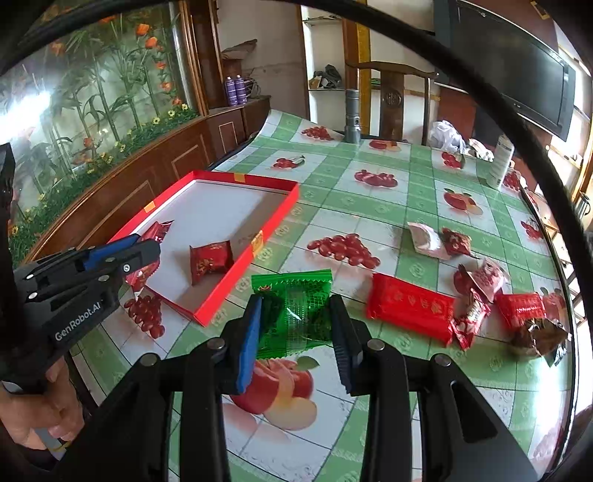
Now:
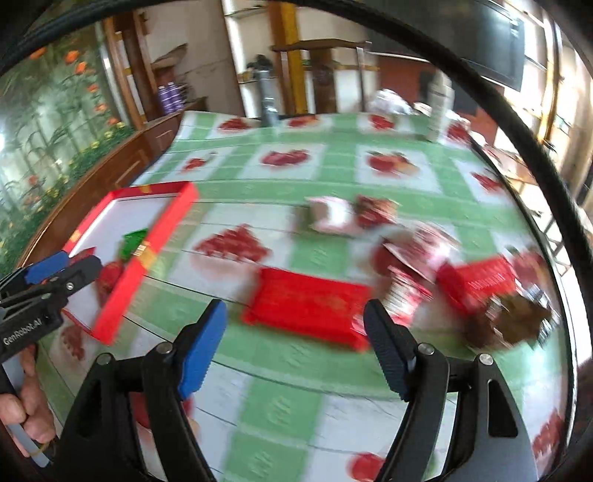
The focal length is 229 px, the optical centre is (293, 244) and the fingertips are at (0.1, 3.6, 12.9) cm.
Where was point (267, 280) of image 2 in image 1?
[383, 284]
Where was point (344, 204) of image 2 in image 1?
[434, 232]
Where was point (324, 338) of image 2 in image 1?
[428, 334]
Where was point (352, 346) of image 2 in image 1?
[446, 342]
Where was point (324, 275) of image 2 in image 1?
[424, 286]
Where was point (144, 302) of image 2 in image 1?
[252, 289]
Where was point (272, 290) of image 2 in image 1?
[389, 293]
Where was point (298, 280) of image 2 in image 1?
[408, 288]
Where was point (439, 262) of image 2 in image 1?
[496, 289]
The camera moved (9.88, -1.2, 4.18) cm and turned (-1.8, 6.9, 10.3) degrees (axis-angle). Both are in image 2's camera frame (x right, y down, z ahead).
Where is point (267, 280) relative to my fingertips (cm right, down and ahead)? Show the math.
Same point in image 1: (383, 284)
Lens distortion: too large to triangulate
Estimated depth: about 20.2 cm
Right of the camera = (x - centre x) * depth / focal length = (267 - 293) * 20.2 / 229 = -2.3 cm
Down from the camera = (y - centre y) * depth / focal length = (280 - 244) * 20.2 / 229 = 3.2 cm
From the fingertips = (right, down, depth) - fingertips = (-2.3, 3.2, 20.2) - (0.1, 3.6, 12.9) = (-2.4, -0.4, 7.3) cm
If I closed now, would that point be between the fingertips? no
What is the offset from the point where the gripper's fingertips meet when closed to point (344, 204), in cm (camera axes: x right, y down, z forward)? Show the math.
Same point in image 1: (434, 232)
Lens distortion: too large to triangulate
Estimated depth: about 25.8 cm
Right of the camera: about 5.9 cm
Down from the camera: about -4.7 cm
From the fingertips = (right, down, depth) - fingertips = (5.9, -4.7, 25.8) - (0.1, 3.6, 12.9) = (5.8, -8.3, 12.9) cm
If I closed now, would that point be between the fingertips? no
